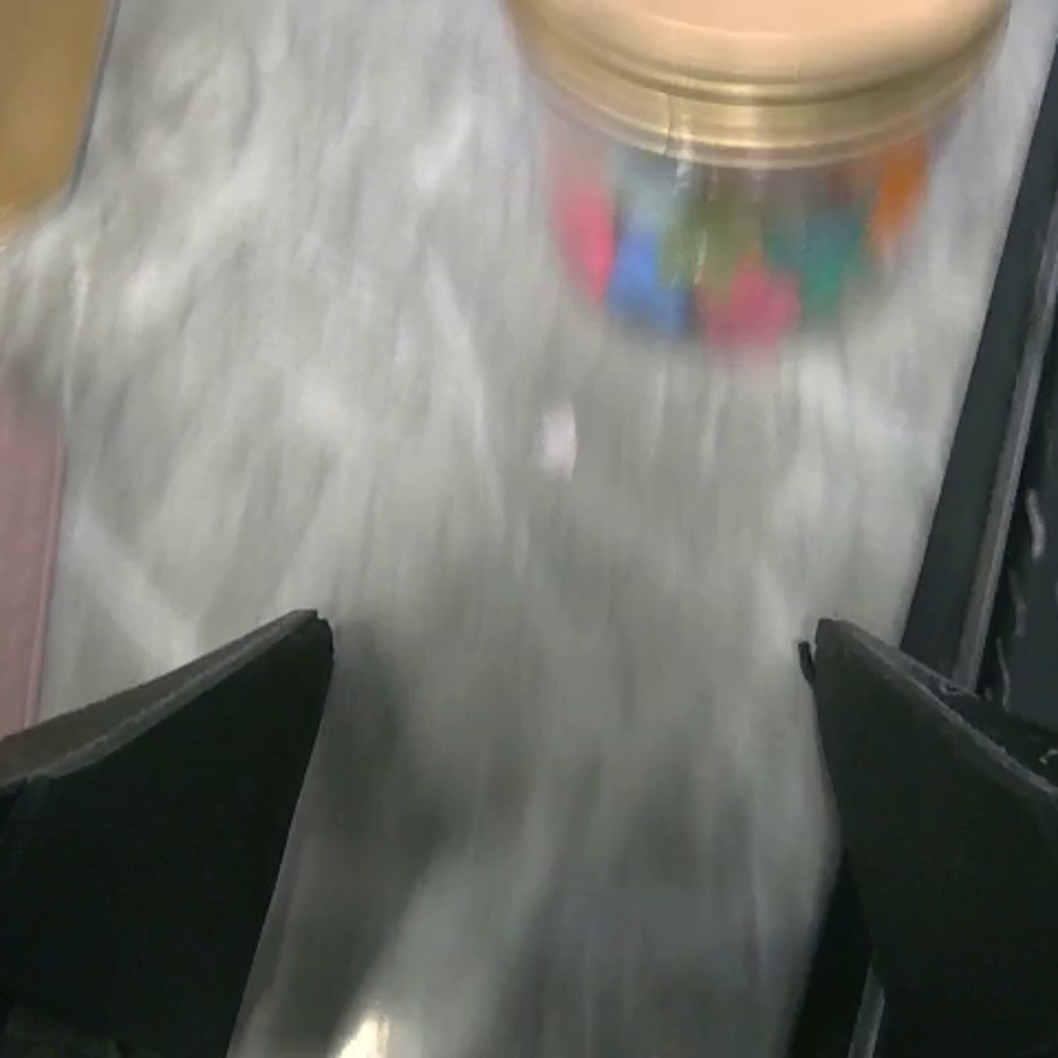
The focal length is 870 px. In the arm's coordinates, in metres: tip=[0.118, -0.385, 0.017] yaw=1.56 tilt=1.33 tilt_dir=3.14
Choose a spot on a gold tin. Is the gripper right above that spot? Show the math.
Gold tin: at (1, 76)
Spot straight below the gripper: (571, 651)
Gap right in the picture ≈ -0.126 m
Gap up in the picture ≈ 0.120 m
Picture right, in the arm's axes = (cos(yaw), sin(yaw)) = (cos(1.56), sin(1.56)) = (0.011, 1.000)
Picture up, in the arm's axes = (-sin(yaw), cos(yaw)) = (-1.000, 0.011)
Move = gap right × picture right + gap up × picture up = -0.126 × (0.011, 1.000) + 0.120 × (-1.000, 0.011) = (-0.121, -0.125) m
Goal = tip + move = (0.118, -0.385) + (-0.121, -0.125) = (-0.003, -0.510) m
Distance to move = √((-0.121)² + (-0.125)²) = 0.174 m
Lined up (within 0.02 m)? 0.174 ≥ 0.02, so no
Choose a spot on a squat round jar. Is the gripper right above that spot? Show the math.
Squat round jar: at (735, 144)
Spot straight below the gripper: (571, 651)
Gap right in the picture ≈ 0.026 m
Gap up in the picture ≈ 0.058 m
Picture right, in the arm's axes = (cos(yaw), sin(yaw)) = (cos(1.56), sin(1.56)) = (0.011, 1.000)
Picture up, in the arm's axes = (-sin(yaw), cos(yaw)) = (-1.000, 0.011)
Move = gap right × picture right + gap up × picture up = 0.026 × (0.011, 1.000) + 0.058 × (-1.000, 0.011) = (-0.058, 0.027) m
Goal = tip + move = (0.118, -0.385) + (-0.058, 0.027) = (0.060, -0.358) m
Distance to move = √((-0.058)² + 0.027²) = 0.064 m
Lined up (within 0.02 m)? 0.064 ≥ 0.02, so no
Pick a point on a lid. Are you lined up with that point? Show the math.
Lid: at (774, 82)
Spot straight below the gripper: (571, 651)
Gap right in the picture ≈ 0.030 m
Gap up in the picture ≈ 0.060 m
Picture right, in the arm's axes = (cos(yaw), sin(yaw)) = (cos(1.56), sin(1.56)) = (0.011, 1.000)
Picture up, in the arm's axes = (-sin(yaw), cos(yaw)) = (-1.000, 0.011)
Move = gap right × picture right + gap up × picture up = 0.030 × (0.011, 1.000) + 0.060 × (-1.000, 0.011) = (-0.060, 0.031) m
Goal = tip + move = (0.118, -0.385) + (-0.060, 0.031) = (0.058, -0.354) m
Distance to move = √((-0.060)² + 0.031²) = 0.068 m
Lined up (within 0.02 m)? 0.068 ≥ 0.02, so no
